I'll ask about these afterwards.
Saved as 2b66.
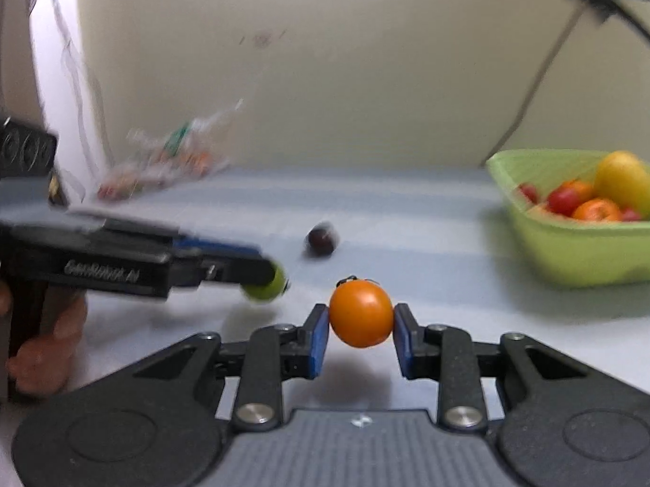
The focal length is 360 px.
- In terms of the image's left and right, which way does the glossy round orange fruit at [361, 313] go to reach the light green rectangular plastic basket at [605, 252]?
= right
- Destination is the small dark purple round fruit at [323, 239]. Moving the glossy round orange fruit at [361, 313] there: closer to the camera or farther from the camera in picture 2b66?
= farther
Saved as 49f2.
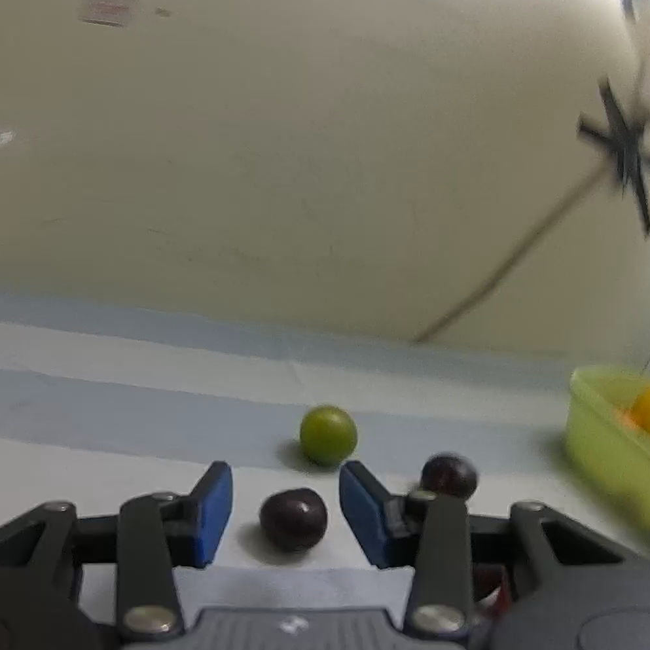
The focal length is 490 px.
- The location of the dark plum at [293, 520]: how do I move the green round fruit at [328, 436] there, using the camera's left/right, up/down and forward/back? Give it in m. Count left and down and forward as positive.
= (0.017, 0.025, -0.052)
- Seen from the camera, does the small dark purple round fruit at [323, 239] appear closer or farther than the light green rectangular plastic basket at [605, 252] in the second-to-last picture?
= farther
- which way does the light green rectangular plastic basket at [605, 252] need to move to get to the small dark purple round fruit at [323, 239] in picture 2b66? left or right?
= left
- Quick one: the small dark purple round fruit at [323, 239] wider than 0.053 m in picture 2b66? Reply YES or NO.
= NO
